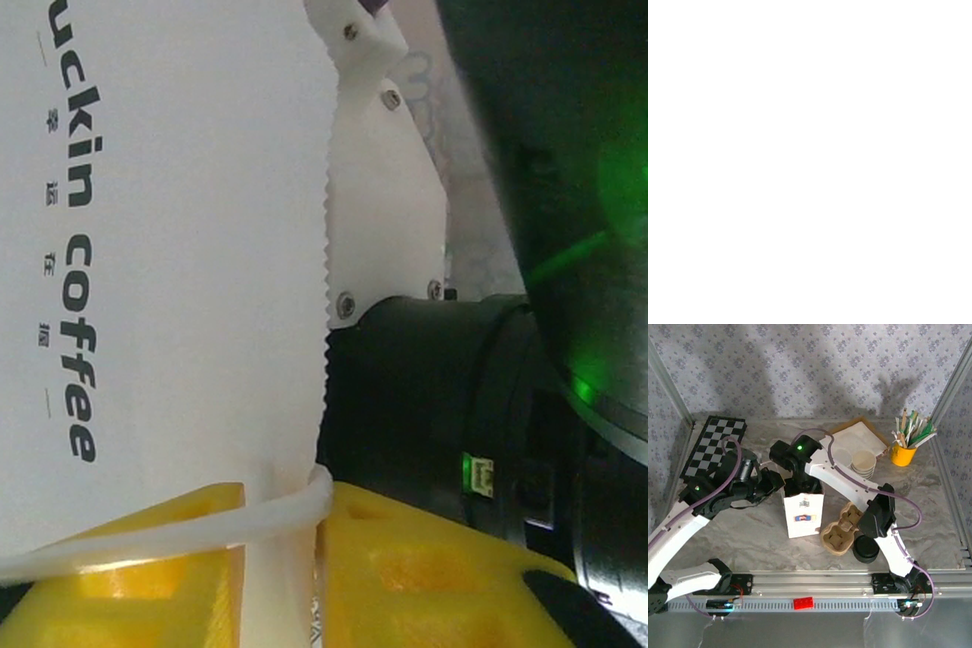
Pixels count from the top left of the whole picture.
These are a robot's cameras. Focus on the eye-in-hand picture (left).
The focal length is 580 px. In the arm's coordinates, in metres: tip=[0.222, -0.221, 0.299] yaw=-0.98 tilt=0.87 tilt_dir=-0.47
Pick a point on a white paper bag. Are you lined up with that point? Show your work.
White paper bag: pixel (87, 237)
Going straight down, the gripper lands at: (130, 452)
Error right in the image ≈ 0.001 m
Error up in the image ≈ 0.046 m
Image right, in the arm's axes = (cos(yaw), sin(yaw)) = (cos(-0.98), sin(-0.98)) = (0.557, -0.830)
Image up, in the arm's axes = (-sin(yaw), cos(yaw)) = (0.830, 0.557)
Move = error right · image right + error up · image up = 0.001 · (0.557, -0.830) + 0.046 · (0.830, 0.557) = (0.039, 0.025) m
Target = tip + move = (0.222, -0.221) + (0.039, 0.025) = (0.261, -0.196) m
Length of the move = √(0.039² + 0.025²) = 0.046 m
Lined up (within 0.02 m)? 0.046 ≥ 0.02, so no
